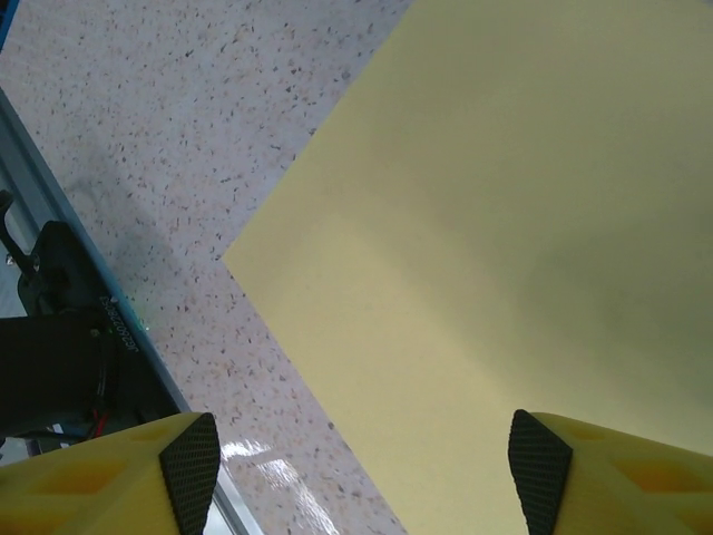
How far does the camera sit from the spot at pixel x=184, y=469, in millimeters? 77 millimeters or so.
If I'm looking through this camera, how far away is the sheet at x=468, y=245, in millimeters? Around 158 millimeters.
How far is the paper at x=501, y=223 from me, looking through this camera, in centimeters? It's roughly 15.2 centimeters from the lens.
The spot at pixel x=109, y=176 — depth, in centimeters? Maybe 27.3 centimeters.
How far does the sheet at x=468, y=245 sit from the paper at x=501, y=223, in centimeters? Around 1.4 centimeters, point to point.
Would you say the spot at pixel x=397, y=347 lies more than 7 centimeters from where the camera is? Yes
